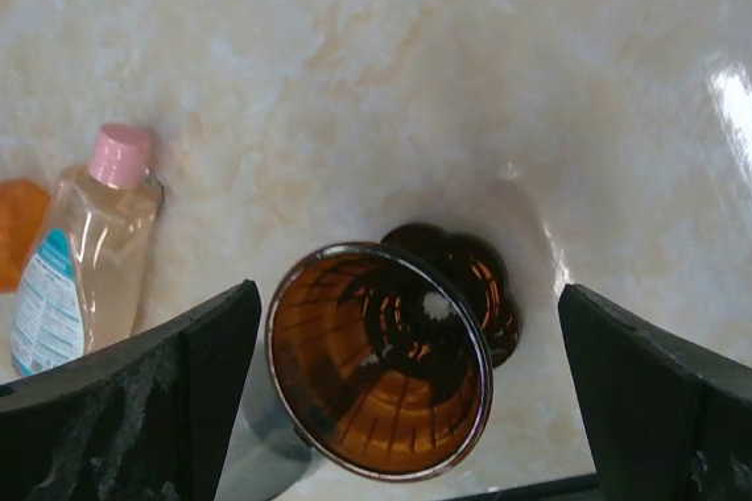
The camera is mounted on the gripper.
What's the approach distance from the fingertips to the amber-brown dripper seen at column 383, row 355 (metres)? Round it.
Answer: 0.04 metres.
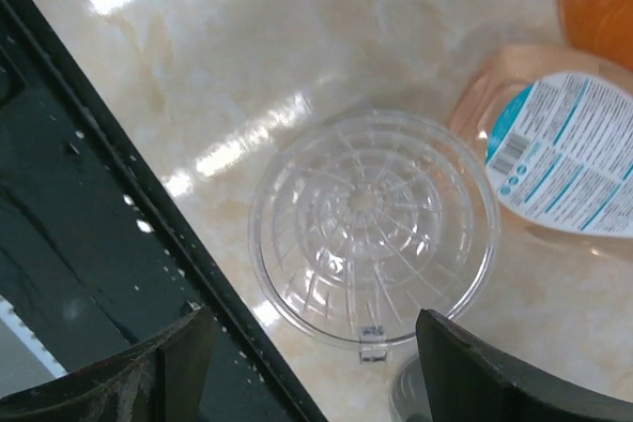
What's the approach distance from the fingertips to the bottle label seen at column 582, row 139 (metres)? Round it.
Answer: 0.08 metres.
